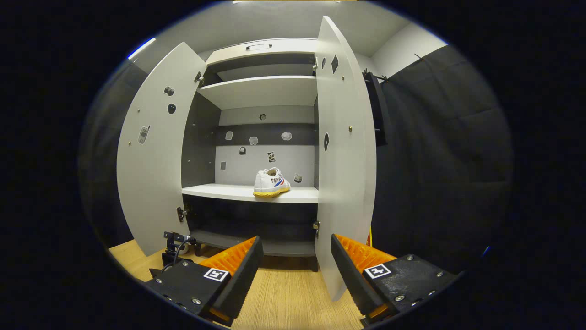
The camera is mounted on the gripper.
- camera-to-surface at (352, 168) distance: 17.7 centimeters
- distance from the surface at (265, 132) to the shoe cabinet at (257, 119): 9.5 centimeters
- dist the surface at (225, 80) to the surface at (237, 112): 24.3 centimeters
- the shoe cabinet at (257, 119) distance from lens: 69.6 centimeters
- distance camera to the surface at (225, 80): 60.4 centimeters
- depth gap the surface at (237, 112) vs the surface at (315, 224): 29.8 centimeters
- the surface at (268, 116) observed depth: 69.6 centimeters
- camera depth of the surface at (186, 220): 40.0 centimeters
